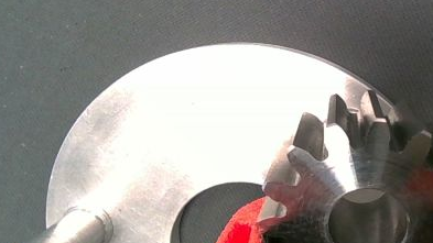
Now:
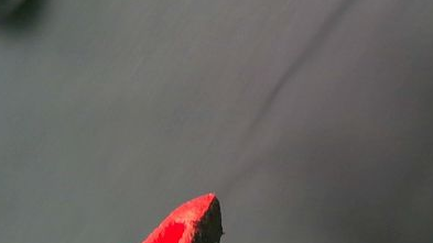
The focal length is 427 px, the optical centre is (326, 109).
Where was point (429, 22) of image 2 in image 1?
out of view
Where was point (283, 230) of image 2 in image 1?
out of view
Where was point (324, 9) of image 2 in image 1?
out of view
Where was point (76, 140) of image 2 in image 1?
out of view
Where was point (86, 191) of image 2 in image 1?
out of view
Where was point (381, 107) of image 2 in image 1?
out of view
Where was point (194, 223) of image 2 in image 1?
on the gripper
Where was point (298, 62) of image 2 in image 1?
out of view
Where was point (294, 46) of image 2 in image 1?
out of view
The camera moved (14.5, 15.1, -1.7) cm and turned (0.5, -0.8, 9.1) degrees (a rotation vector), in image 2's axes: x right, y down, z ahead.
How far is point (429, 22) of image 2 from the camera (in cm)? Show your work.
Same point in image 1: out of view, so can't triangulate
Depth ≈ 17.0 cm
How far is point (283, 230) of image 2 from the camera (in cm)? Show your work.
Same point in image 1: out of view, so can't triangulate
Depth ≈ 19.4 cm
